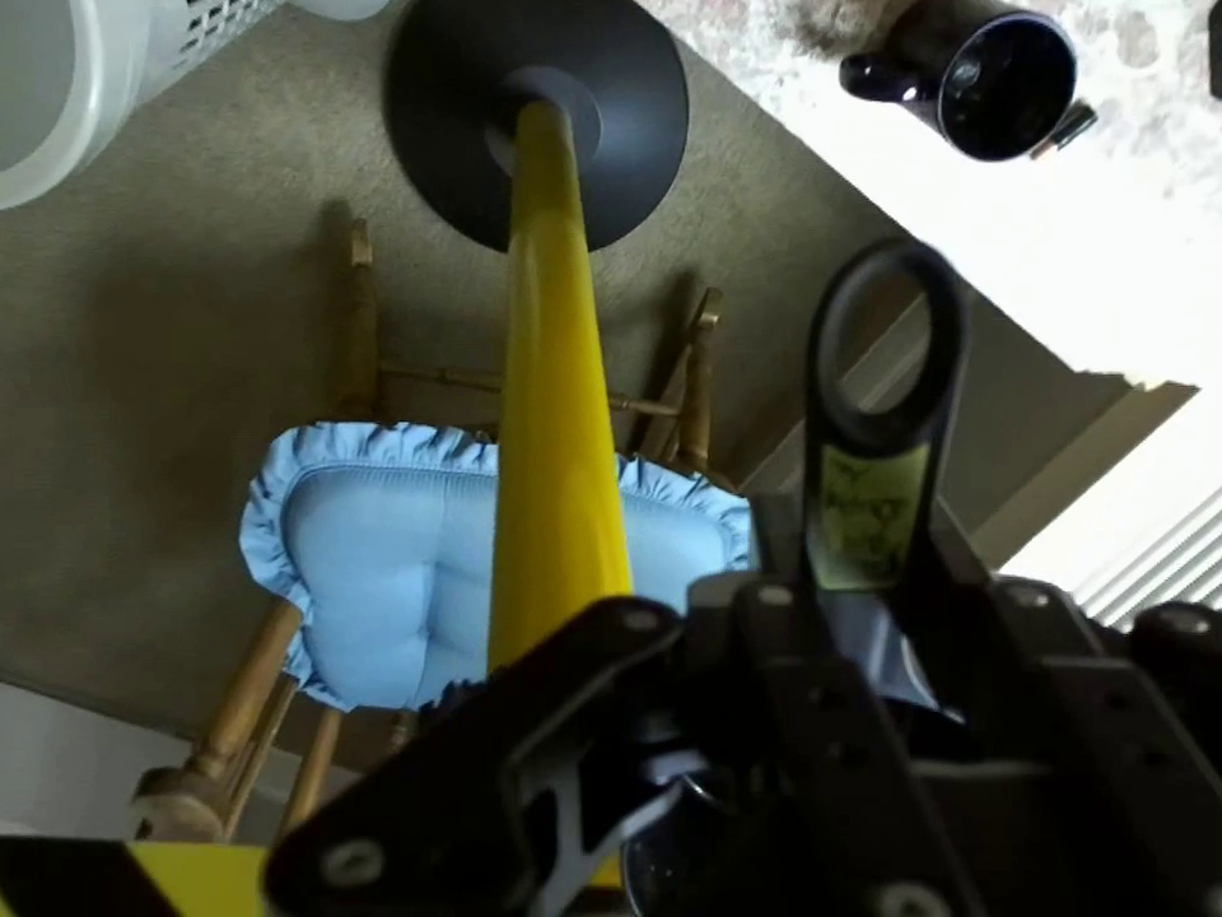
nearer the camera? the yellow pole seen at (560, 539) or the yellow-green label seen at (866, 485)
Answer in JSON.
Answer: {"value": "yellow-green label"}
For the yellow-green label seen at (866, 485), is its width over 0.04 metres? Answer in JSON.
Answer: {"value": false}
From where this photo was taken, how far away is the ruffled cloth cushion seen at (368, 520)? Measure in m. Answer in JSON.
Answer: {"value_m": 0.861}
